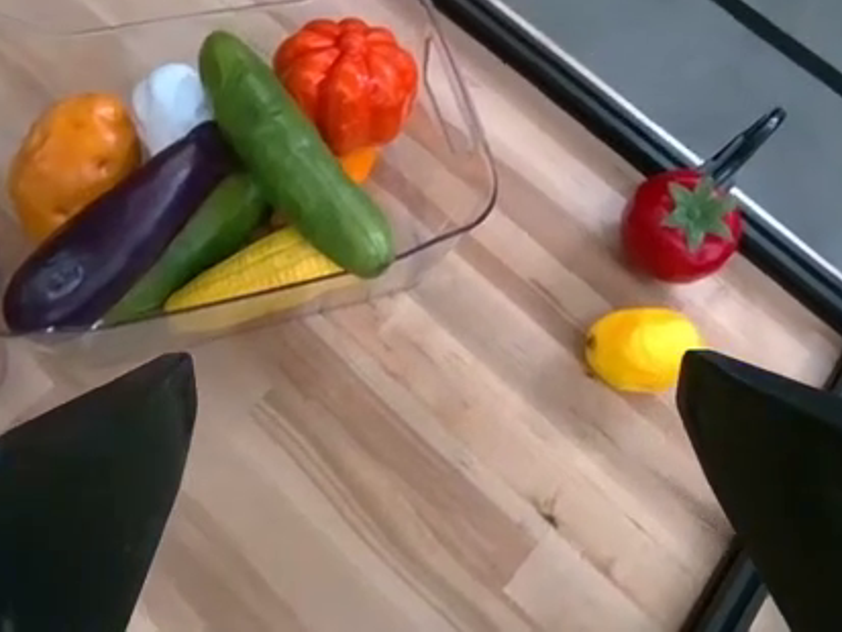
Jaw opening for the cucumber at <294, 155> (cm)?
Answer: around 3.8 centimeters
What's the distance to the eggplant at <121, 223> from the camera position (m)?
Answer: around 0.321 meters
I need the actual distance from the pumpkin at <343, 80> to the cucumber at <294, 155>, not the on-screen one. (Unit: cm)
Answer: around 6.3 centimeters
